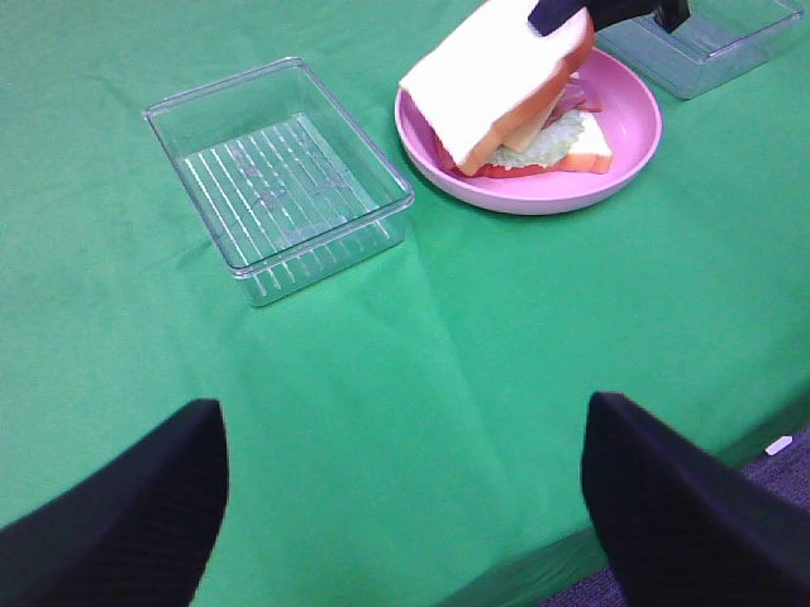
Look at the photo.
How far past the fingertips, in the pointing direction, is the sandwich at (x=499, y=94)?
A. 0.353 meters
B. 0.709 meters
A. 0.353 meters
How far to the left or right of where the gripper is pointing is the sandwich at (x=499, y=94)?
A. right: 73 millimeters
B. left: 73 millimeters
A. right: 73 millimeters
